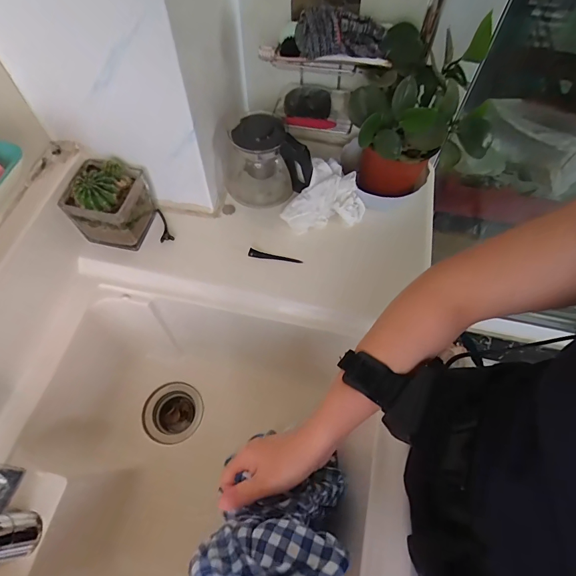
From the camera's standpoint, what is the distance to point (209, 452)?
712 millimetres

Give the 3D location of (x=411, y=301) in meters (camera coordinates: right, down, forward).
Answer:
(0.125, 0.014, 0.386)

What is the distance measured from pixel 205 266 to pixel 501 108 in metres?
1.154

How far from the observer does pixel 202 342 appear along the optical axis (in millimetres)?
706

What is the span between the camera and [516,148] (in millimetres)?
1406

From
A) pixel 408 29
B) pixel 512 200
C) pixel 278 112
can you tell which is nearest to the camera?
pixel 408 29

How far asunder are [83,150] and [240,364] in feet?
1.475

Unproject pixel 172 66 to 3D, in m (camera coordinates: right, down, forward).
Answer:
(-0.133, -0.256, 0.440)

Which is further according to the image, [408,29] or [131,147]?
[131,147]

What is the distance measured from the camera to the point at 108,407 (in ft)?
2.156

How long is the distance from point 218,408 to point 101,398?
210 mm

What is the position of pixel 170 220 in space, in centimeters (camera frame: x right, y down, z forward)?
(-20.0, -11.4, 64.5)

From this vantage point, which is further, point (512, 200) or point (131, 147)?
point (512, 200)

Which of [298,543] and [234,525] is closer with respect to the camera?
[298,543]

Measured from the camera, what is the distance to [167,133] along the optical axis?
53.9 centimetres

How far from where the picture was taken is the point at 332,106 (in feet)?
2.111

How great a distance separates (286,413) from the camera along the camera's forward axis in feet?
2.457

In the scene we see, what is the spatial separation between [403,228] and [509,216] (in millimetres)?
712

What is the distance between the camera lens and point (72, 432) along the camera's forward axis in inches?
23.56

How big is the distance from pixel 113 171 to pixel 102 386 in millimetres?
356

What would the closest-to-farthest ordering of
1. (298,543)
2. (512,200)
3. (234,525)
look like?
(298,543)
(234,525)
(512,200)

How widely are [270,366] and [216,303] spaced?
0.698 feet

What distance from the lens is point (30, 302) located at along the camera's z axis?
0.552 metres
